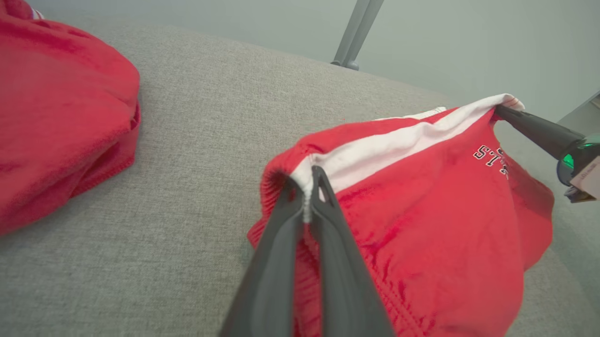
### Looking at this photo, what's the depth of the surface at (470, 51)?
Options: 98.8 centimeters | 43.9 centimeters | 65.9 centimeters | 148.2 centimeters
65.9 centimeters

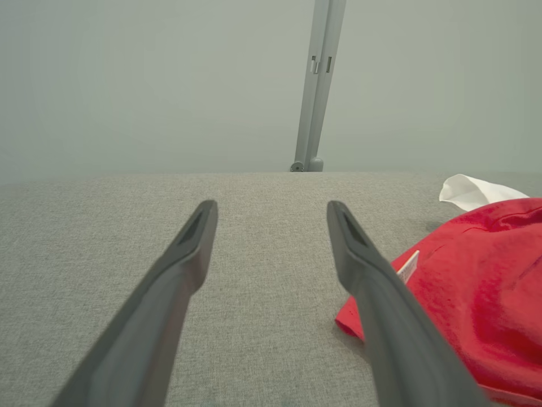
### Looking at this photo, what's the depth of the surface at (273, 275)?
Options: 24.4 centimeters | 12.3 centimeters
24.4 centimeters

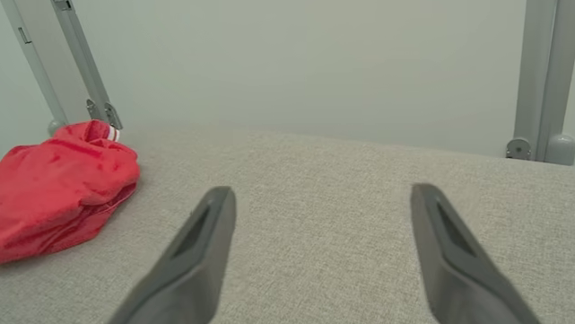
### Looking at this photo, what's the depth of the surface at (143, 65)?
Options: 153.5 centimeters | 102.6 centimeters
102.6 centimeters

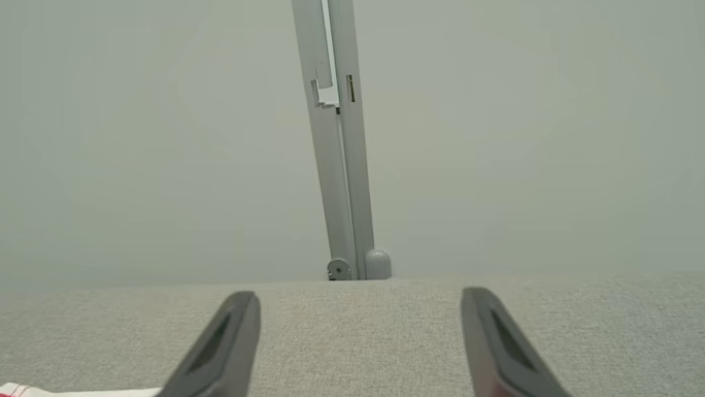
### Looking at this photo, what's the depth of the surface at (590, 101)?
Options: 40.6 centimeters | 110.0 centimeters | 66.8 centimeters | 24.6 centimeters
66.8 centimeters

